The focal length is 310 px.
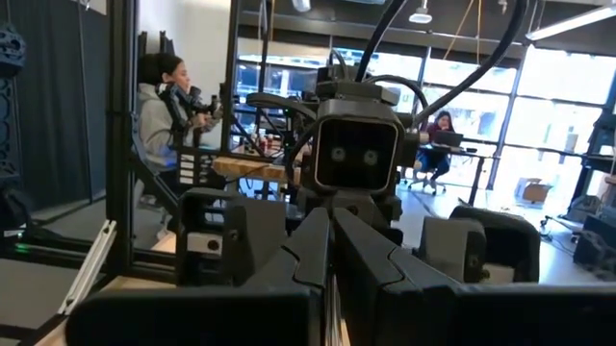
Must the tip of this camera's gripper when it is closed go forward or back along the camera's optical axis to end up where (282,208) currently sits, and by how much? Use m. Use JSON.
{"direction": "forward", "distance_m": 0.041}

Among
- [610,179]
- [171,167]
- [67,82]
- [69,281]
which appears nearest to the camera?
[69,281]

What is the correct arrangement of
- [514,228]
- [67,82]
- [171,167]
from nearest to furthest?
1. [514,228]
2. [171,167]
3. [67,82]

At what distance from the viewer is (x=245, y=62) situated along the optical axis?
3.433m

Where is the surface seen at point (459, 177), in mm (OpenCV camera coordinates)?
(2147, 103, 4348)

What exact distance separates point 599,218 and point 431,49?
8.483ft

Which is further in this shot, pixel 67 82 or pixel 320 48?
pixel 320 48

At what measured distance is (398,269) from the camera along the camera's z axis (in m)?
0.065

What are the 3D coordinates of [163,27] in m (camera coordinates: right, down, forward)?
(-1.564, -1.567, 3.409)

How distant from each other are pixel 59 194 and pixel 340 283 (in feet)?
10.673

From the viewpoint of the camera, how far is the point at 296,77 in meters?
3.980

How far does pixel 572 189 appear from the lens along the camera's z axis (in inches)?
146.48

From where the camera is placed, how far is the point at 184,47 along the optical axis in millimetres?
3431

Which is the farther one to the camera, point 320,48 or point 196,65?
point 320,48

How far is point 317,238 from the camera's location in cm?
8.0

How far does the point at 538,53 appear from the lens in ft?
12.996

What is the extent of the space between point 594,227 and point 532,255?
350.8cm

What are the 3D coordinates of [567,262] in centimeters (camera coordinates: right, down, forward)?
(237.3, 84.4, 280.3)

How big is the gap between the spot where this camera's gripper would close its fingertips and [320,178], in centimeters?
7.8

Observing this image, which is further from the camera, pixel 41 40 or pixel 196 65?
pixel 196 65

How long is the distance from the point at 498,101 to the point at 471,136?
568mm

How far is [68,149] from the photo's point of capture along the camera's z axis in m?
2.632

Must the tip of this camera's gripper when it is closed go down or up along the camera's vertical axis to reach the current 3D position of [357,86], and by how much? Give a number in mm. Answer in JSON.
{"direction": "up", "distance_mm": 79}

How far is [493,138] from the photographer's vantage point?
4225 mm

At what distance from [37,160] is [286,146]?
207.3 cm

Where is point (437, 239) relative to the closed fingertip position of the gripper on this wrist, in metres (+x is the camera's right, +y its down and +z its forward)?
(0.049, 0.013, 0.031)

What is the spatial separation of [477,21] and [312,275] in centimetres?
478.4
